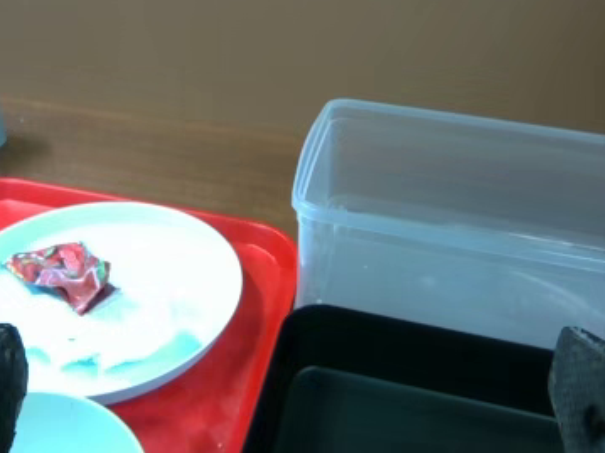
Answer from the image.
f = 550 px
Q: If the robot shifts sideways to the camera's right, does it go away from or toward the plate @ x=155, y=324?
A: away from
Q: Swinging the camera to the right, is the plate @ x=155, y=324 lost from view later or earlier than the middle of the current shot?
A: earlier
